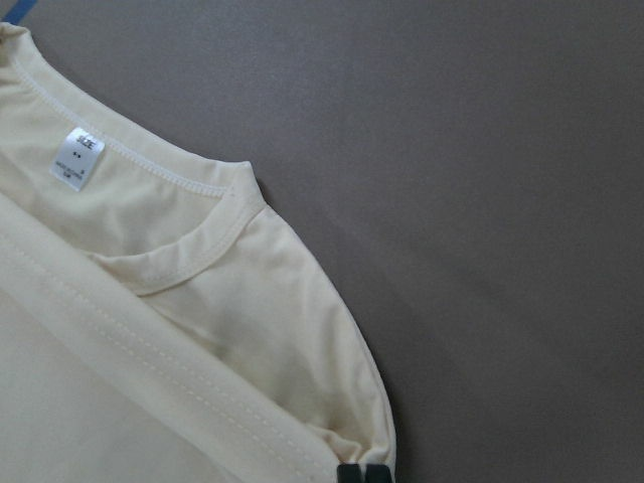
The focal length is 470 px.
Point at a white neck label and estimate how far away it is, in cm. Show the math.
Position in the image: (72, 165)
Opposite edges: (63, 180), (90, 135)
Apparent span = √((90 - 63)² + (180 - 135)²) = 52 px
Actual span ≈ 2.5 cm
Depth = focal length × actual span / apparent span = 470 × 2.5 / 52 = 22.6 cm
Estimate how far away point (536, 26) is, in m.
0.190
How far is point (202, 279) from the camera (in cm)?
19.7
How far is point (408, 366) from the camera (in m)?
0.177
